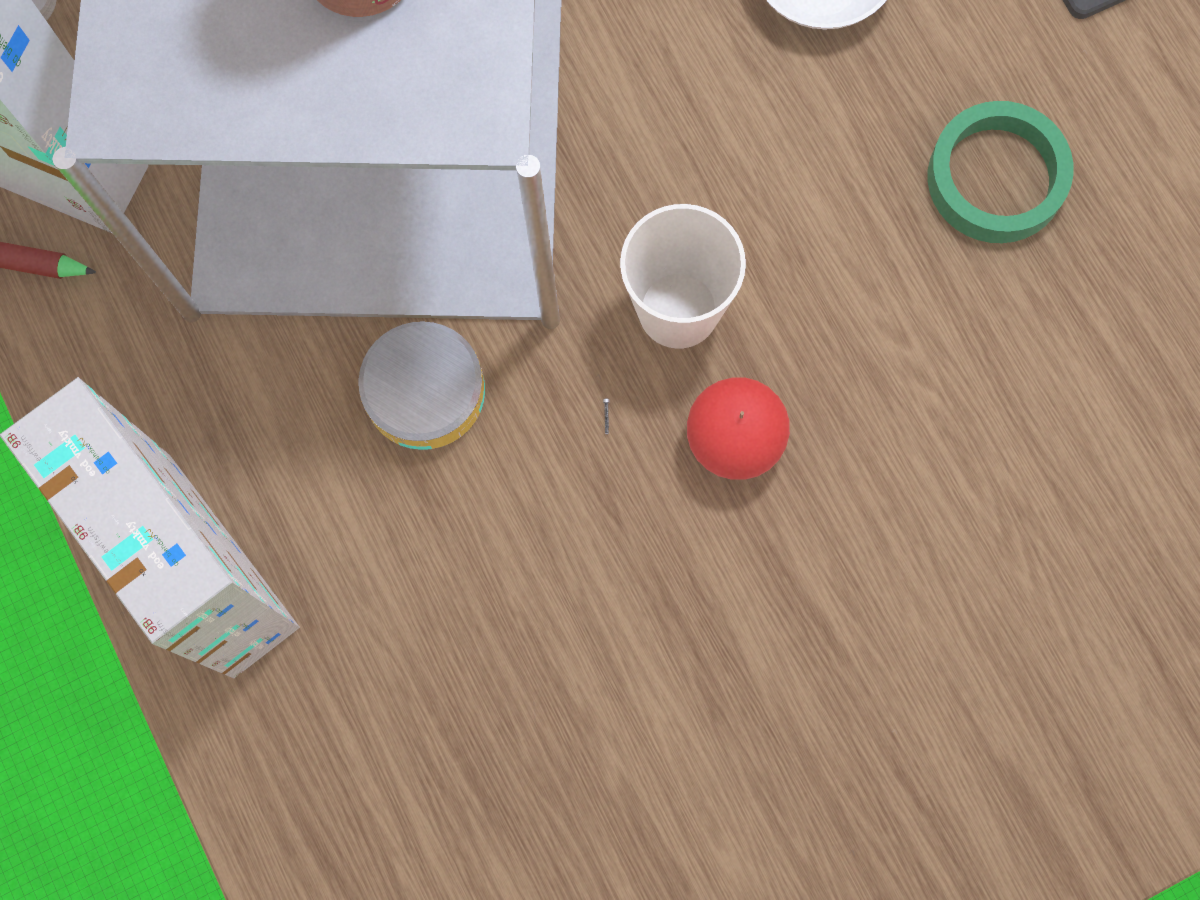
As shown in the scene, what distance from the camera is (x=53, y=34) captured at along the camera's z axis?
3.373 feet

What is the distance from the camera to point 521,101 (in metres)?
0.935

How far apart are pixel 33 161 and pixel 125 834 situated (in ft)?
2.788

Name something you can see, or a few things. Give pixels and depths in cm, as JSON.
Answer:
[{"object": "cup", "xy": [682, 272], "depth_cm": 119.8}]

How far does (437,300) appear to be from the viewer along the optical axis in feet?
3.925

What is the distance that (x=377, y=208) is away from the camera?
1213mm

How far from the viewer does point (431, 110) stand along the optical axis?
935mm

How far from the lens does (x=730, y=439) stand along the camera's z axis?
1.114m

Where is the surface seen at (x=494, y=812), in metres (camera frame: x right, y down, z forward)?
(-0.070, 0.241, 1.121)

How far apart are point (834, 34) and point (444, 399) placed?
0.402 m

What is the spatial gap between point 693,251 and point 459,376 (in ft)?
0.601

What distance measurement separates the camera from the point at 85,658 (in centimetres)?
176.2

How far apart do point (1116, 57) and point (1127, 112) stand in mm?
44

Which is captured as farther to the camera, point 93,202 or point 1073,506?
point 1073,506

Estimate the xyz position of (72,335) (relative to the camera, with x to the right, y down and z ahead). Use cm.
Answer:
(-37.6, -8.2, 120.2)

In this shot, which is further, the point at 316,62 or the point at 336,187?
the point at 336,187

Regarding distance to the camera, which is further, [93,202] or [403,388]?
[403,388]

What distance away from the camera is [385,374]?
115.5 cm
